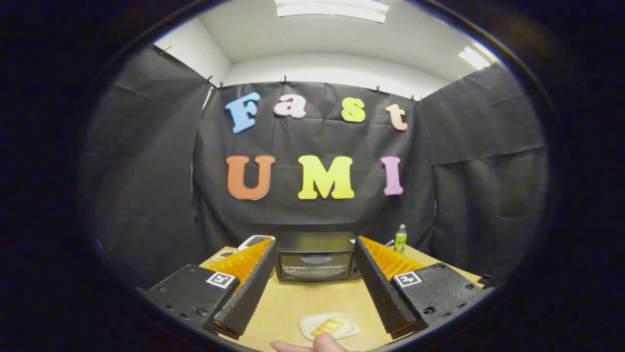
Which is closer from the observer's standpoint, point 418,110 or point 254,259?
point 254,259

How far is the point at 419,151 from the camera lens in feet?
3.441

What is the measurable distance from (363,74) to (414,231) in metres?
1.685

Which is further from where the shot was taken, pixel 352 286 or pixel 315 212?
pixel 315 212

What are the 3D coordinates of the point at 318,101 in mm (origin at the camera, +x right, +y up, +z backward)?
(12, 662, -1045)

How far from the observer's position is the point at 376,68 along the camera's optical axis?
120.5 cm

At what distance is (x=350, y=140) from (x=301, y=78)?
762mm

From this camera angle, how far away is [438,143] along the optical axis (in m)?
0.972

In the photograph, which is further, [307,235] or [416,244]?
[416,244]

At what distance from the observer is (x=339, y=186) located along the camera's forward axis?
0.974 m

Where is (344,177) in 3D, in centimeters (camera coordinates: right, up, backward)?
(17.7, 0.6, -99.0)

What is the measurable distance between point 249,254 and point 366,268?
0.096 meters

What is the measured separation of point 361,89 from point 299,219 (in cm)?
128.6

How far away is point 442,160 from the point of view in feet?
3.087

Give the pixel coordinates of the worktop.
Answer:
(293, 303)

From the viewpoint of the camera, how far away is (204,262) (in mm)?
492

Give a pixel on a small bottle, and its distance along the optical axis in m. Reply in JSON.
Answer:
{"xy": [401, 238], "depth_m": 0.657}

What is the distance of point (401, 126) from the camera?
1088mm

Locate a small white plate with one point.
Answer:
[347,327]

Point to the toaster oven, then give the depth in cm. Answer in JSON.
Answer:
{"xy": [316, 256], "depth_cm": 47.9}

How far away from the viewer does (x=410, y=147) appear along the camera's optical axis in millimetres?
1048
